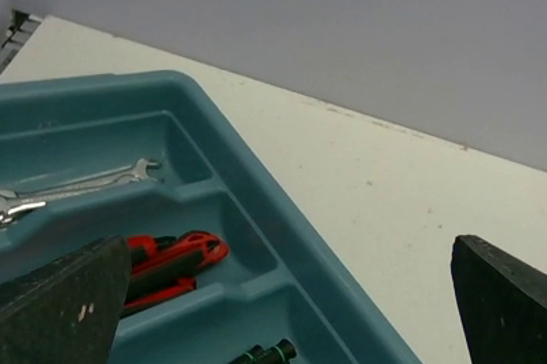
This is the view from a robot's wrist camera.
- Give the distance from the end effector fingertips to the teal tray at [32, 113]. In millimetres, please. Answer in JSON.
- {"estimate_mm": 417}
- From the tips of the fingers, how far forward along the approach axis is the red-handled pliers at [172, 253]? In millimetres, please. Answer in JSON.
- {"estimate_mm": 169}
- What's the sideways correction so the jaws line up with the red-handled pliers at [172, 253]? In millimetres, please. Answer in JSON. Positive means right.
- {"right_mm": -114}
